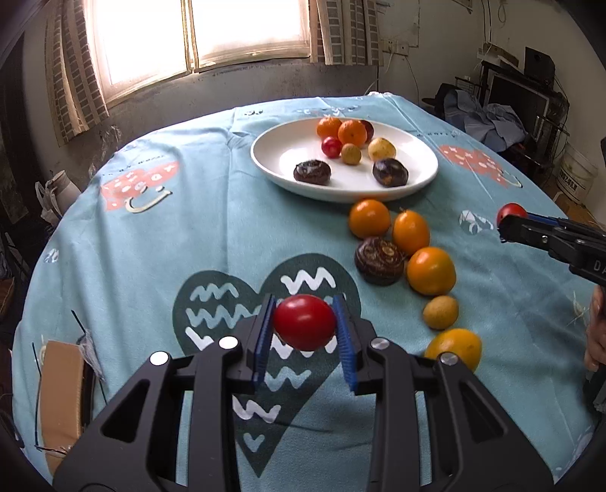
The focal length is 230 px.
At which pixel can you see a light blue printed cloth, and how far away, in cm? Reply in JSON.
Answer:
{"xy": [170, 242], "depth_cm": 21.2}

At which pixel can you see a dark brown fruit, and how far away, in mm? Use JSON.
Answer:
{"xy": [378, 260], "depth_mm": 170}

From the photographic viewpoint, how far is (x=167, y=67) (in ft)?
2.309

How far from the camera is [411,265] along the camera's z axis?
166mm

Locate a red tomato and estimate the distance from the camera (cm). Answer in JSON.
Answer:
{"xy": [305, 322], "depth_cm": 10.0}

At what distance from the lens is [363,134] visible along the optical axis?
0.321m

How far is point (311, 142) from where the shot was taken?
0.357 metres

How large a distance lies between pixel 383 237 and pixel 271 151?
0.213 meters

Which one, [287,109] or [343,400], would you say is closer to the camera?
[343,400]

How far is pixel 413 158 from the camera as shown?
305mm

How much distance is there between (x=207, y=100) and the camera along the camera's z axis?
880mm

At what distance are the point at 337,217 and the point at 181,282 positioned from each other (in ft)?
0.529

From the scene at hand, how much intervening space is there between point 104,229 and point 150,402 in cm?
28.0

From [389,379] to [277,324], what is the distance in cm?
6.1

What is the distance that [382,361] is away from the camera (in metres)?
0.070

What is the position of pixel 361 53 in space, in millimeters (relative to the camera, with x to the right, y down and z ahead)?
(258, -825, 753)

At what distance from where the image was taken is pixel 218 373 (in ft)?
0.199

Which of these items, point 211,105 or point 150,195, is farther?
point 211,105

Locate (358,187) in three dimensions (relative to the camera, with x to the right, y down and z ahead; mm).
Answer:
(64, -62, 263)

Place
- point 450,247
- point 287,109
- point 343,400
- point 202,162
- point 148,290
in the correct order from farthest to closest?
point 287,109 → point 202,162 → point 450,247 → point 148,290 → point 343,400

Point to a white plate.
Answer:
[276,166]
